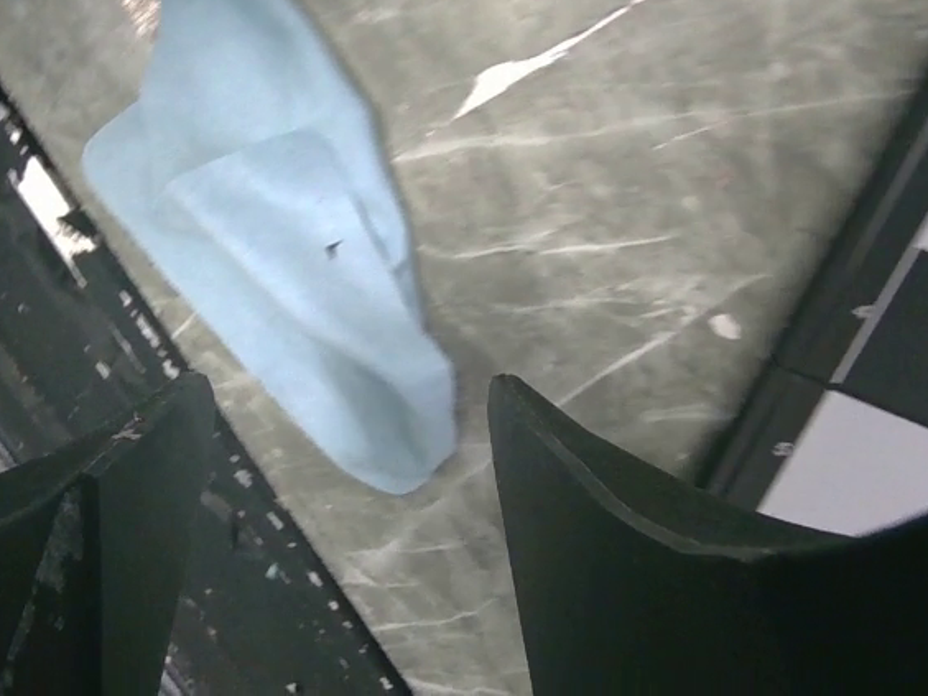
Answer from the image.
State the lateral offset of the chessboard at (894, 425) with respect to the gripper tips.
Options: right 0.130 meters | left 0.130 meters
right 0.130 meters
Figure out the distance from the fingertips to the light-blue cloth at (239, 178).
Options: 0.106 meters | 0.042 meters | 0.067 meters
0.067 meters
